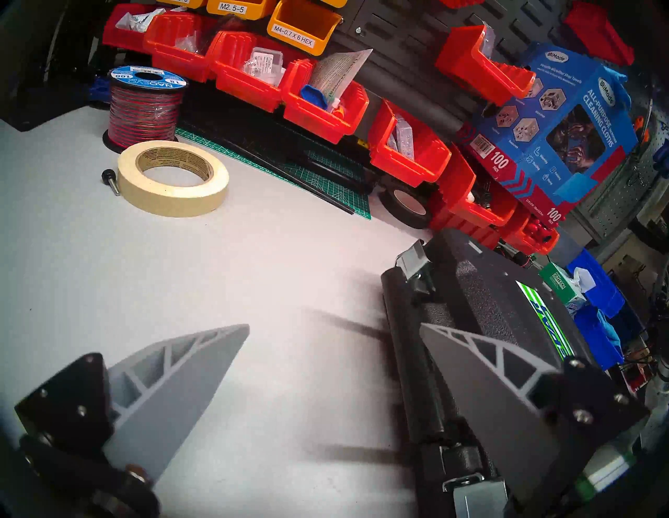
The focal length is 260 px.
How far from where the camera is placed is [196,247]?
0.738ft

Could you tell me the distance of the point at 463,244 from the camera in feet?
0.749

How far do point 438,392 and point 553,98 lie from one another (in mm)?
411

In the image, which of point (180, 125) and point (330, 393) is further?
point (180, 125)

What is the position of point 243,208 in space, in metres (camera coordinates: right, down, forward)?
(-0.106, -0.061, 0.294)

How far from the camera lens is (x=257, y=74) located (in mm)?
345

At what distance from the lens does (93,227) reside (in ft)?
0.602

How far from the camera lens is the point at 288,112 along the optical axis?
0.319 metres

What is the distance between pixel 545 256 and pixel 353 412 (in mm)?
763

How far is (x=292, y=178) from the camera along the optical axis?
0.388 m

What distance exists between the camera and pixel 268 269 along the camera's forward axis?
0.248 meters

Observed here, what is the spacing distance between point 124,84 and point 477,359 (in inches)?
14.45

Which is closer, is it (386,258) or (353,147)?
(386,258)

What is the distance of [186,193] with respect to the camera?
23.1cm

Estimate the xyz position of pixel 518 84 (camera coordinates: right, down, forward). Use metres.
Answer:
(0.262, -0.250, 0.299)

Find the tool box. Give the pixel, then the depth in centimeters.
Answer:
[481, 288], 18.3 centimeters

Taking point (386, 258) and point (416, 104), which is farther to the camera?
point (416, 104)

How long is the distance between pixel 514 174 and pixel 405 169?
0.161 m
